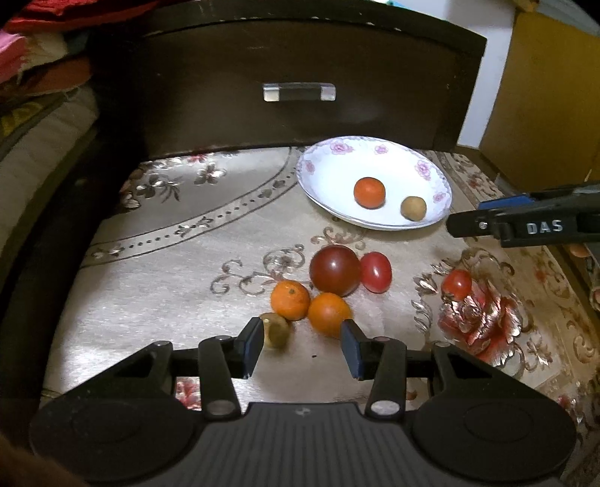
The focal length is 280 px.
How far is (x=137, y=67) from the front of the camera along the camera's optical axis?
0.809 ft

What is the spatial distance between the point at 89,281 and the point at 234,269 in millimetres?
158

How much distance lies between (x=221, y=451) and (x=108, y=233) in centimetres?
31.4

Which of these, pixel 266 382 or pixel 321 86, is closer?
pixel 266 382

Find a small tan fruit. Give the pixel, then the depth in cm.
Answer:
(413,208), 26.9 cm

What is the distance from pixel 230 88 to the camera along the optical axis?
0.301 m

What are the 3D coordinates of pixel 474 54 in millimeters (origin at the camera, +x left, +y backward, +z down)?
(-252, -265, -300)

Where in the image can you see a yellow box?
(544,101)

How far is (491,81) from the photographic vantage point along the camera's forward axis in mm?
621

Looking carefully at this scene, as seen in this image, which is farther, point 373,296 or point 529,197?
point 373,296

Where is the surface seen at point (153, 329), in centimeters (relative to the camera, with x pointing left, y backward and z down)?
(12.3, -20.2, 5.7)

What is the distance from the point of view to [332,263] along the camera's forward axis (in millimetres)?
214

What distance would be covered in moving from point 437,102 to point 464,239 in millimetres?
221

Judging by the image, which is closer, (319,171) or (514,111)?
(319,171)

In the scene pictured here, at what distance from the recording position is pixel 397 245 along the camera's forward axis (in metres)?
0.274

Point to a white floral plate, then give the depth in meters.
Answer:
(326, 176), 0.330 meters

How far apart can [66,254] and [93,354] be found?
122mm

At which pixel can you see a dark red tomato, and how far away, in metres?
(335, 271), 0.214 metres

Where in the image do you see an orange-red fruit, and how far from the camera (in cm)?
(369, 192), 28.4 cm

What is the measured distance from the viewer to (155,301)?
21.9cm

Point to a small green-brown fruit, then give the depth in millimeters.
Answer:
[276, 330], 194 millimeters

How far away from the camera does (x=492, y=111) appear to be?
0.706 metres

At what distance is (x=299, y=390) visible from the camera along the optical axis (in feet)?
0.593
